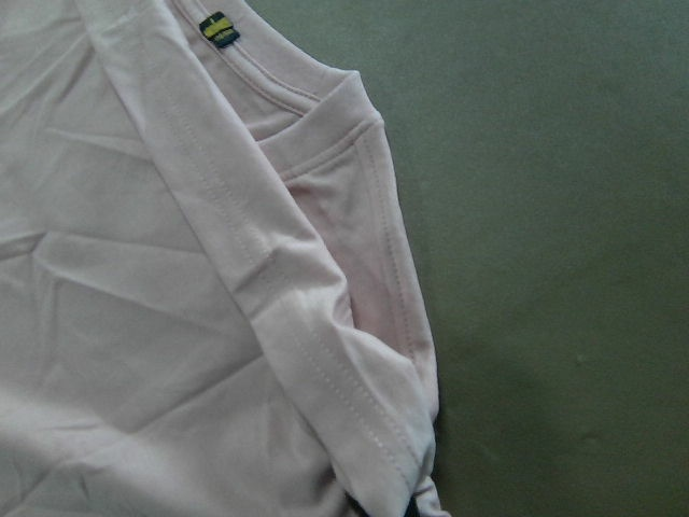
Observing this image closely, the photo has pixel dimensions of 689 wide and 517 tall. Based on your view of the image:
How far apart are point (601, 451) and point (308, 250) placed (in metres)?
0.114

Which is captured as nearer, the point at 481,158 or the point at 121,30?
the point at 481,158

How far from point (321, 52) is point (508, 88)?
0.075 m

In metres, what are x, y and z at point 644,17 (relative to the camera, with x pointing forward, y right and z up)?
(0.183, 0.110, 0.089)

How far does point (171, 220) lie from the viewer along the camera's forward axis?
0.640 feet

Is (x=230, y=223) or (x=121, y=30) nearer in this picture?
(x=230, y=223)

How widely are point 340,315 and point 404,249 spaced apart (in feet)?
0.108

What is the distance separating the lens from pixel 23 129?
21.5cm

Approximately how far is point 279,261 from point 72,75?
0.430 feet

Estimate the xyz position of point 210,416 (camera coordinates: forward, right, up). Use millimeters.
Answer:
(175, -47, -56)

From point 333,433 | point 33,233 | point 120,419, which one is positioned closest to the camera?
point 333,433

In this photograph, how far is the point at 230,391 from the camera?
17.6cm

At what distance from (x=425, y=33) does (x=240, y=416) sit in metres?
0.160

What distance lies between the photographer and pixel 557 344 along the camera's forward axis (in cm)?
16.3

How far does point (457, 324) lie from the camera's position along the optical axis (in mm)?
170

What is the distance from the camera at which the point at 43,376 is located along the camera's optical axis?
0.188 m

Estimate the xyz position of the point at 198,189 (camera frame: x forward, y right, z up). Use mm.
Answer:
(194, -57, 26)

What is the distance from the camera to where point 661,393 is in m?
0.155

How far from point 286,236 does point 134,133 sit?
0.273ft

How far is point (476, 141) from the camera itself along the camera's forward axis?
0.600ft

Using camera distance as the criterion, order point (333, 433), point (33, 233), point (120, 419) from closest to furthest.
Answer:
1. point (333, 433)
2. point (120, 419)
3. point (33, 233)

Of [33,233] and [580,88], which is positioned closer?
[580,88]

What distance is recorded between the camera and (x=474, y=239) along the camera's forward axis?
0.574 feet
